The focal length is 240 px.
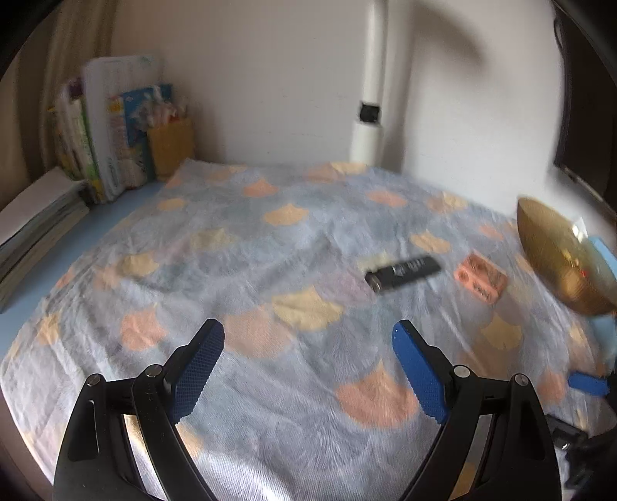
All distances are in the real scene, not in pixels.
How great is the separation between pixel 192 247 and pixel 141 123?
13.23 inches

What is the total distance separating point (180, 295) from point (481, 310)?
28.3 cm

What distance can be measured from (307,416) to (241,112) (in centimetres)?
48.0

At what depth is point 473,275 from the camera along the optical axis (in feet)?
0.634

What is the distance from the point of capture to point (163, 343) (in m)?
0.148

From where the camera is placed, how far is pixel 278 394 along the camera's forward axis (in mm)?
130

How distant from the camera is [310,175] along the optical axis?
0.338 meters

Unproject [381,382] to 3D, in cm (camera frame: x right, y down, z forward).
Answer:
(5.1, 8.4, 13.8)

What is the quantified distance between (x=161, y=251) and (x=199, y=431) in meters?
0.196

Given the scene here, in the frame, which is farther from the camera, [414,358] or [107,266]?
[107,266]

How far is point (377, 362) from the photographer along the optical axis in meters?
0.149

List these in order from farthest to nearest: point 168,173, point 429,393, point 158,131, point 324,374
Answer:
point 168,173, point 158,131, point 324,374, point 429,393

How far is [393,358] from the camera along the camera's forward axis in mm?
151

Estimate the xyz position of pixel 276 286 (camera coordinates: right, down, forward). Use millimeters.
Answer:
(-24, 25, 201)

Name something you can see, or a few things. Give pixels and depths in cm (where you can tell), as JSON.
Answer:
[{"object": "cloth", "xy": [231, 239], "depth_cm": 25.1}, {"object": "white pole", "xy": [368, 127], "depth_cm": 28.6}, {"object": "brown holder", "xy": [169, 148], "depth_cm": 37.2}, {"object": "black lighter-shaped stick", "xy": [403, 274], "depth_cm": 20.4}, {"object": "small orange box", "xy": [480, 278], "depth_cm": 18.9}, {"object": "ribbed golden bowl", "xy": [559, 262]}]

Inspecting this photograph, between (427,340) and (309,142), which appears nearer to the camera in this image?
(427,340)

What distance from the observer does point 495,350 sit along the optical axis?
14.6 centimetres

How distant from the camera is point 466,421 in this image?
1.62 inches
